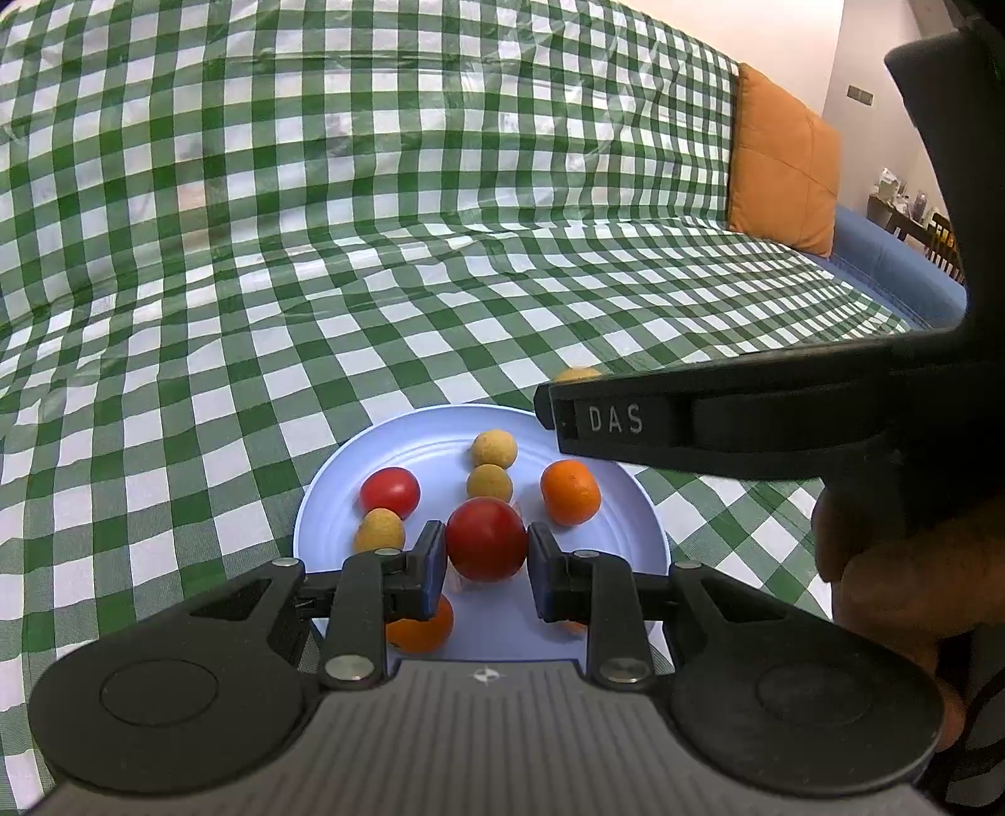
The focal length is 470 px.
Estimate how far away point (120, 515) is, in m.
0.22
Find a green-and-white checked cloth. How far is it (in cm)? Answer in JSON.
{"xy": [281, 228], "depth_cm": 49.1}
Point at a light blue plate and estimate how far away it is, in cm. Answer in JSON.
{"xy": [497, 624], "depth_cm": 21.7}
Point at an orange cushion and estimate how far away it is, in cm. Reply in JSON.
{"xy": [786, 154], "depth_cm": 82.4}
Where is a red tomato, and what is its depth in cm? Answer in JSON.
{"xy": [487, 536], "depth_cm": 14.2}
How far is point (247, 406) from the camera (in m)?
0.31
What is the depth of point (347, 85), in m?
0.44
